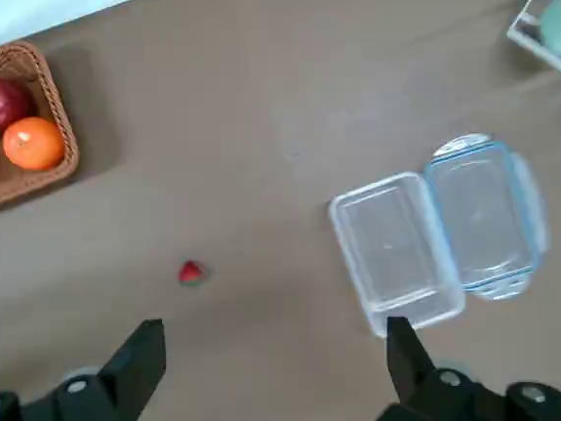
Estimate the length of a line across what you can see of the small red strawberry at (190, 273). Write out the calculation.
Real size ≈ 3.6 cm
Edge pixels: (179, 273), (203, 273)
Size in the image = 203 - 179 = 24 px
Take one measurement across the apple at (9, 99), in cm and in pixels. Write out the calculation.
Real size ≈ 5.8 cm
Edge pixels: (9, 81), (9, 123)
Size in the image = 123 - 81 = 42 px
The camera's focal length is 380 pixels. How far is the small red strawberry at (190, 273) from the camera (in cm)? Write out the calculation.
Depth = focal length · real size / size in the image = 380 · 3.6 / 24 = 57.0 cm
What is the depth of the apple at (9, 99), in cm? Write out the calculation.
Depth = focal length · real size / size in the image = 380 · 5.8 / 42 = 52.5 cm
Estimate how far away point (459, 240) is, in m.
0.558
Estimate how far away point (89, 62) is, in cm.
56.2
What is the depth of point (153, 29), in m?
0.559
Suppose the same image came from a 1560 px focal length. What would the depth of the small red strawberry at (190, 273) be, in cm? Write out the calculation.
Depth = focal length · real size / size in the image = 1560 · 3.6 / 24 = 234.0 cm
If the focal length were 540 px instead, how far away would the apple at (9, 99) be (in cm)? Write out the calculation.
Depth = focal length · real size / size in the image = 540 · 5.8 / 42 = 74.6 cm
